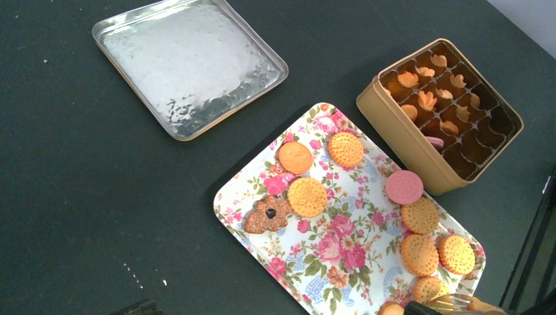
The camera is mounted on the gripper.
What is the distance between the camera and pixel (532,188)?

0.449 m or so.

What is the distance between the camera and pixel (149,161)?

0.308 m or so.

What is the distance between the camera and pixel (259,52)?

0.403 m or so.

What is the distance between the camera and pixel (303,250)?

0.313 m or so.

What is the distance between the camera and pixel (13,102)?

0.295 m or so.

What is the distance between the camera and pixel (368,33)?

0.483 m or so.

